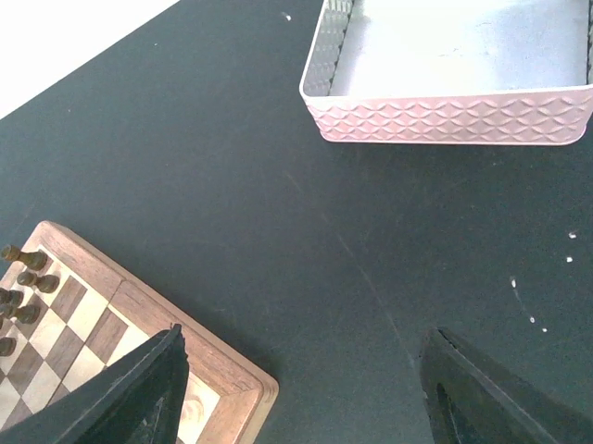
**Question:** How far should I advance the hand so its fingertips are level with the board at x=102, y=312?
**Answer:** roughly 142 mm

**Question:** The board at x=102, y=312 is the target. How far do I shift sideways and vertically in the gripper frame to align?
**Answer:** 150 mm left, 108 mm down

